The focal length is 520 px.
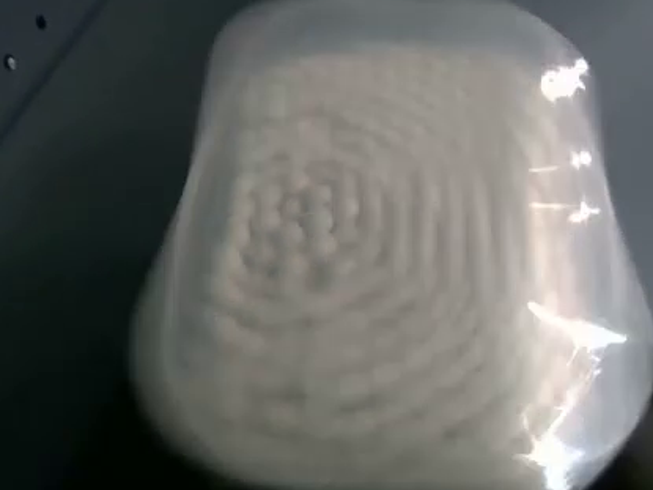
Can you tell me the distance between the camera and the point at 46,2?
236 mm

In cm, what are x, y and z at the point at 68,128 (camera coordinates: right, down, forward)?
(-10.5, -4.7, 21.5)

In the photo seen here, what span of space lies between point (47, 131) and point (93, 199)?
44mm

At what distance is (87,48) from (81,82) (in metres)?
0.02

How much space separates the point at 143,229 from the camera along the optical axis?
189 millimetres

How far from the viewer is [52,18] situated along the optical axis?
0.781 ft

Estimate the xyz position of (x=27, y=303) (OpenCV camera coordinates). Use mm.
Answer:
(-102, 20, 178)

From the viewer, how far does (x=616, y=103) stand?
0.19 m

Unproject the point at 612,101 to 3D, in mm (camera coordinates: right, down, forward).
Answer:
(107, -53, 193)

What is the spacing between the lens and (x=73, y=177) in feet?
0.66

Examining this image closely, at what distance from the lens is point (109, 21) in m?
0.25

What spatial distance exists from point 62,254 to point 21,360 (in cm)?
3.9

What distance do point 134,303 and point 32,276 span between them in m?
0.04

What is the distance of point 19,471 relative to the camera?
6.05 inches

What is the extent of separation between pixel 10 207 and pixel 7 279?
31 millimetres

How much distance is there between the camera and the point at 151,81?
22.5cm

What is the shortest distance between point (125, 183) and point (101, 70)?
66 millimetres

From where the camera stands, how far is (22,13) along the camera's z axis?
0.23 m
